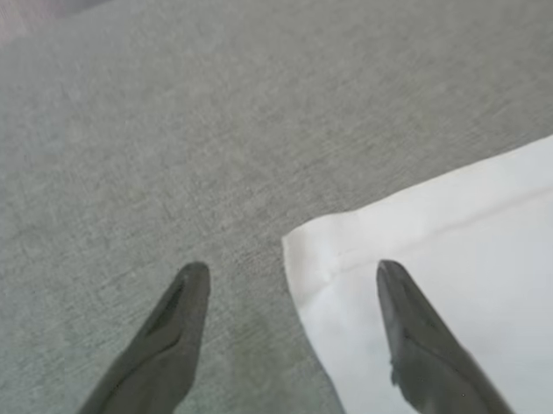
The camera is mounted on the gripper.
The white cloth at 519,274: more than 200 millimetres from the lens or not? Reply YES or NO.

NO

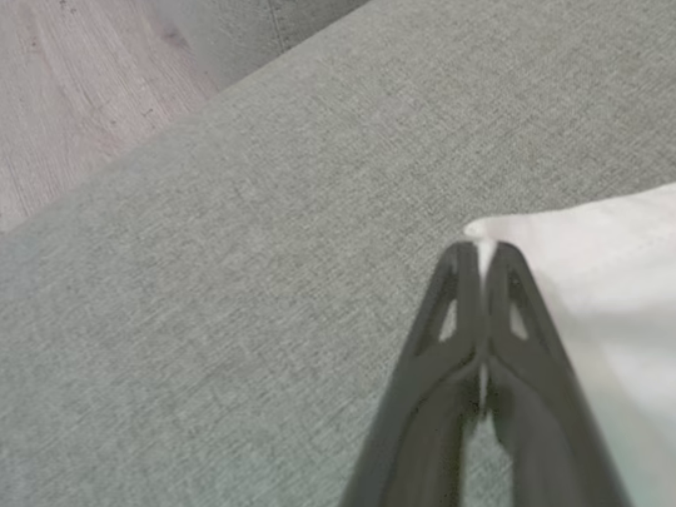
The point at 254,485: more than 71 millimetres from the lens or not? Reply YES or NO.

YES

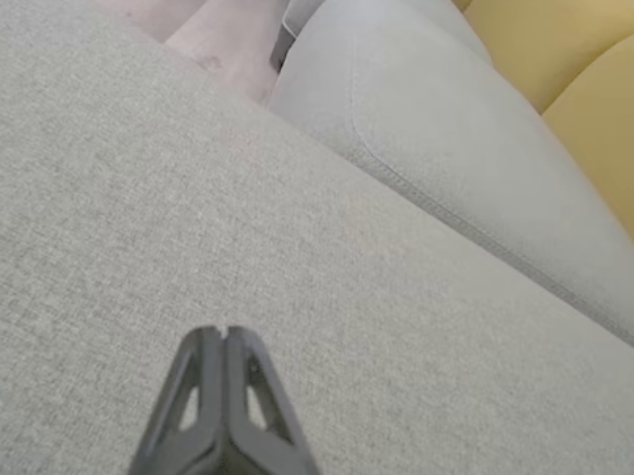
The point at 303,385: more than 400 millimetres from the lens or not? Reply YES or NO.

NO

